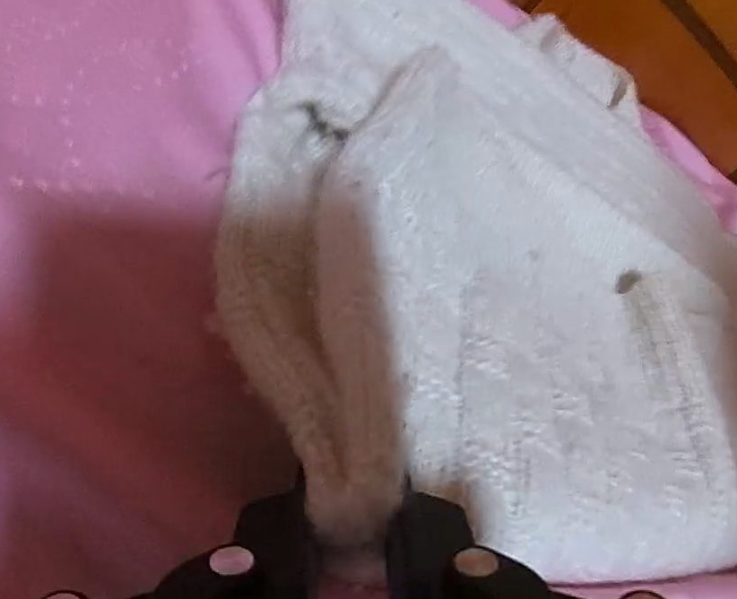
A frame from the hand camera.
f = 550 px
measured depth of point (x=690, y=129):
527 mm
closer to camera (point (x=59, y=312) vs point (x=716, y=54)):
point (x=59, y=312)
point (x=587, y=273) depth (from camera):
219 mm
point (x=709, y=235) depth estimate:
306 mm
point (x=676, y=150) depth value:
494 mm
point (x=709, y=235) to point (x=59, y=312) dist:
351 mm
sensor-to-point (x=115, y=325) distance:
121 mm
